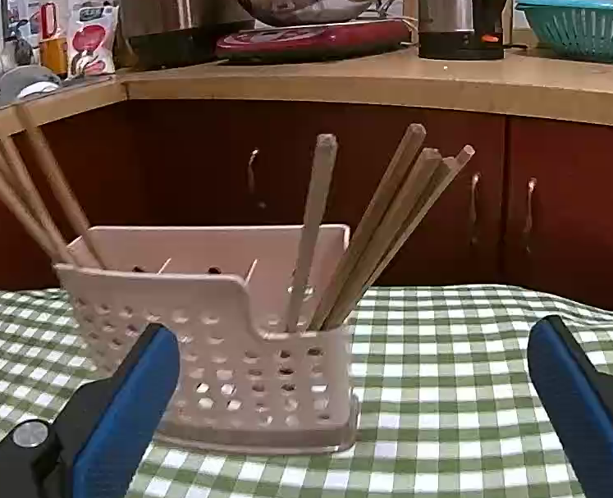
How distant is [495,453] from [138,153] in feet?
2.926

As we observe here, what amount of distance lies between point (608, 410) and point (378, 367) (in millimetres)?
334

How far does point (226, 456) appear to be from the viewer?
0.333m

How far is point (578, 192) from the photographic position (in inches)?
21.40

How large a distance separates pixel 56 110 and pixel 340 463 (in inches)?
30.57

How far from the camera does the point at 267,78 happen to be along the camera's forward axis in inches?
28.31

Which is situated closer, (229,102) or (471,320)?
(471,320)

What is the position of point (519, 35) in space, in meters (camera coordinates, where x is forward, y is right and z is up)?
(0.962, 0.462, 0.462)

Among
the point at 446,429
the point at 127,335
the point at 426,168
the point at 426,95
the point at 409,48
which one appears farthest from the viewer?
the point at 409,48

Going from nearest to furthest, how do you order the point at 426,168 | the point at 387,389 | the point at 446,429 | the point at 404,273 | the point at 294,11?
1. the point at 426,168
2. the point at 446,429
3. the point at 387,389
4. the point at 404,273
5. the point at 294,11

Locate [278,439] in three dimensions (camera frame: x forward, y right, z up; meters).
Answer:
(0.328, -0.021, -0.130)

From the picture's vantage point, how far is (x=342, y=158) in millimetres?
714

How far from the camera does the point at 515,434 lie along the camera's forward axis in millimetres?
318

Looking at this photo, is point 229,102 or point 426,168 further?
point 229,102

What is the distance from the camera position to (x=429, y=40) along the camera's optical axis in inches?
30.39

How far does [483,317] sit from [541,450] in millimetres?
173

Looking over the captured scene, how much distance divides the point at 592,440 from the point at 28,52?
138.7 centimetres

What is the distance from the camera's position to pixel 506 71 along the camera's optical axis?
620 mm

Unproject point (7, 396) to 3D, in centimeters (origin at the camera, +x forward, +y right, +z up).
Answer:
(38.9, -27.4, -14.0)

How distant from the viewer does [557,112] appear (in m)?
0.504

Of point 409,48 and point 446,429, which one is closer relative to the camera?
point 446,429

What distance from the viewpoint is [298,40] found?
80.2 centimetres

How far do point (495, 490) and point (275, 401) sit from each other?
15.2 cm
